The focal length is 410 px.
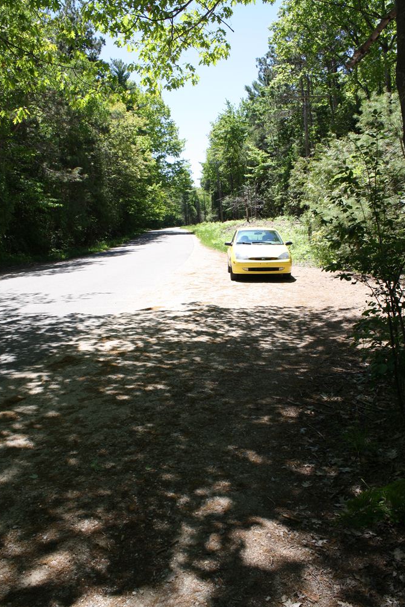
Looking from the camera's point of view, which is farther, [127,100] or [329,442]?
[127,100]

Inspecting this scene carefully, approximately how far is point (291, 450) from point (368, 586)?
1421 mm

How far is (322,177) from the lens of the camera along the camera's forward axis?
1368cm

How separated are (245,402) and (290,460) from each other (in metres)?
1.14

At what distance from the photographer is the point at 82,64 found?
33.8 ft

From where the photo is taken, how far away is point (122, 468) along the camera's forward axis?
3395mm

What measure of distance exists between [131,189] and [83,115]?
11.4 metres

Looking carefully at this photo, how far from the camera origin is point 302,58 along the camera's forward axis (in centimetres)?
3279

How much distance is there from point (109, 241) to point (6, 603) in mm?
33204

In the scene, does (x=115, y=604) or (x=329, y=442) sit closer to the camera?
(x=115, y=604)

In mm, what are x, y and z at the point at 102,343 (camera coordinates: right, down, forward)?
(-1650, 659, 6754)

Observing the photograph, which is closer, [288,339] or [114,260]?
[288,339]

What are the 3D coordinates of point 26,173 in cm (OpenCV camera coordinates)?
(-894, -659, 2080)

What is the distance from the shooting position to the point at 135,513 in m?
2.86

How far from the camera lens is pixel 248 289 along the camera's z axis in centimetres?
1118

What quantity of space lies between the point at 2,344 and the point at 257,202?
36.9 metres

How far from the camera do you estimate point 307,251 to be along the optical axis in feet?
55.5

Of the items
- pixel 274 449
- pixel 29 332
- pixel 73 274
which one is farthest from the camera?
pixel 73 274

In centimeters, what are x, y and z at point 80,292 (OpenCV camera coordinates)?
(-335, -29, 1126)

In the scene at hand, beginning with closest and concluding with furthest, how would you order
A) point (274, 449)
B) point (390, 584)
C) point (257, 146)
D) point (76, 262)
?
point (390, 584)
point (274, 449)
point (76, 262)
point (257, 146)

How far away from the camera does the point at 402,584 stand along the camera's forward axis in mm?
2140

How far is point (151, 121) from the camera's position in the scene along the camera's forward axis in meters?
57.1

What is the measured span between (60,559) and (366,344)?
4.81 metres
